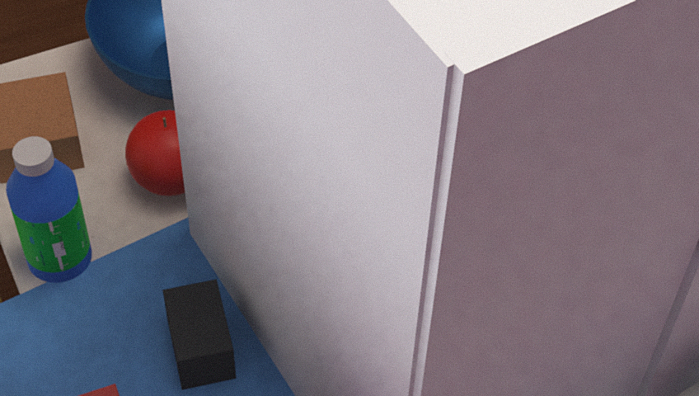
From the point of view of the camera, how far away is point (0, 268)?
1566 mm

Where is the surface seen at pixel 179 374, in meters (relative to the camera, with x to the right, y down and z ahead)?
(-0.133, 0.138, 0.987)

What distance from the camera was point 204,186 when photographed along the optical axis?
99.2 centimetres

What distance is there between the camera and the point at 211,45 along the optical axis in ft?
2.723

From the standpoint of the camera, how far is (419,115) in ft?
1.927

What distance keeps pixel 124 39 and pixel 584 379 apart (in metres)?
0.586

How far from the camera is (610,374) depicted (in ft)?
2.972

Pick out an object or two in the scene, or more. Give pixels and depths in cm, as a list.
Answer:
- bottle (48, 213): 99.6 cm

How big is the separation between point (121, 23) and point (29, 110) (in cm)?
15.0

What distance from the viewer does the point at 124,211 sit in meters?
1.118

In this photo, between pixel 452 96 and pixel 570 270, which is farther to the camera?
pixel 570 270

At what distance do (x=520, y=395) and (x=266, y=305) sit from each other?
0.743ft

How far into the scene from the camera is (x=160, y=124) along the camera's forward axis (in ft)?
3.572

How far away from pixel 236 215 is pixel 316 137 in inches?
9.22

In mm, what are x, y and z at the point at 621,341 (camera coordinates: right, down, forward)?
(188, 99, 871)

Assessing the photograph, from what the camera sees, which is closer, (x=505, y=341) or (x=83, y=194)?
(x=505, y=341)

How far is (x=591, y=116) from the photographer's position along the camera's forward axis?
0.626 metres

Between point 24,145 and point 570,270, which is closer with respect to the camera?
point 570,270
